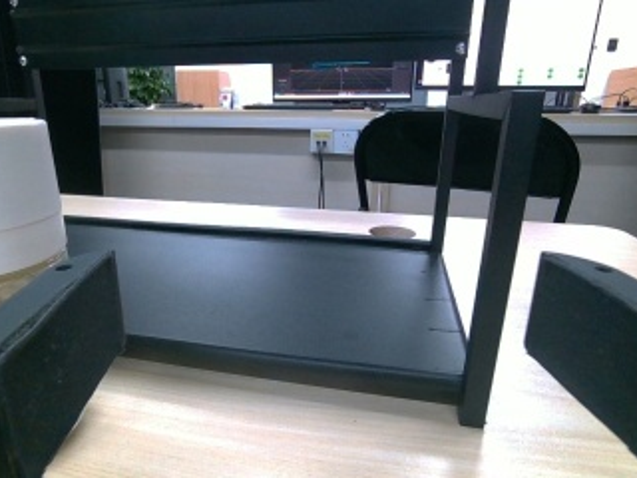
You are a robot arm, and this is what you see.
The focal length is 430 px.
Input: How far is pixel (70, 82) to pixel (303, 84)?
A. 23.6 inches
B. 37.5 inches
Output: B
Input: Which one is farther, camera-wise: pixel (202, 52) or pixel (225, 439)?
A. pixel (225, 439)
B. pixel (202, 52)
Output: B
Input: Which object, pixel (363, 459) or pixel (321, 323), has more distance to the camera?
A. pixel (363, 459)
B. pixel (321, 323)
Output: B
